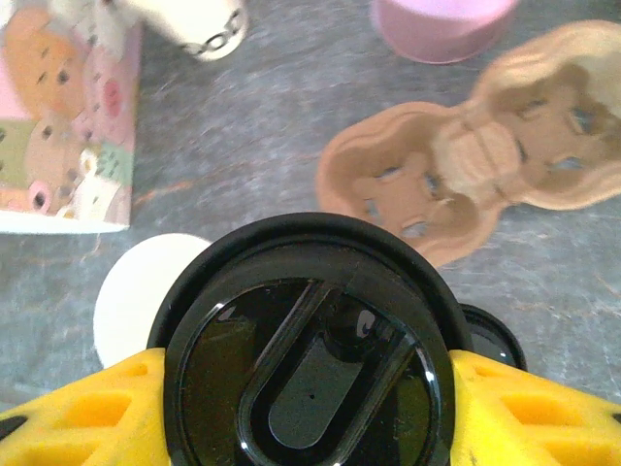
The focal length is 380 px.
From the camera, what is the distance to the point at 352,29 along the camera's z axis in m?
0.299

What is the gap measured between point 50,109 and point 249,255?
0.223m

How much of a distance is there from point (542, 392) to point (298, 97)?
0.907 feet

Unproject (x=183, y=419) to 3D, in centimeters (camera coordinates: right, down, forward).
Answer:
(-2.9, 4.3, 8.4)

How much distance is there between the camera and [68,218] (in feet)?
0.851

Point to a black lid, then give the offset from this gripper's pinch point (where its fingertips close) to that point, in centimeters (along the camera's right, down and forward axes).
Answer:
[309, 330], offset (-0.2, -1.2, -0.7)

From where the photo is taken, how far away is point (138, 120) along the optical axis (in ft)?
1.088

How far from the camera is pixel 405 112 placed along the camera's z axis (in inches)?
9.52

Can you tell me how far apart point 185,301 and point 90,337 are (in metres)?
0.284

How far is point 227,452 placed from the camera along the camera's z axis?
8.4 centimetres

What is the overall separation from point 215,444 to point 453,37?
268mm

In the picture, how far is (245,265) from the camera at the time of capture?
8.7cm

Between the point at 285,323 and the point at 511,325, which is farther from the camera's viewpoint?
the point at 511,325

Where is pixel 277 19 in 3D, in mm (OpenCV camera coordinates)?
(-31, -174, 313)

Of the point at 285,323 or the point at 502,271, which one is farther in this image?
the point at 502,271

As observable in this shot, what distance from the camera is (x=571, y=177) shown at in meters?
0.228

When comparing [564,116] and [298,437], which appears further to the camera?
[564,116]

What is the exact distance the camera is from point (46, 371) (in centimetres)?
33.0
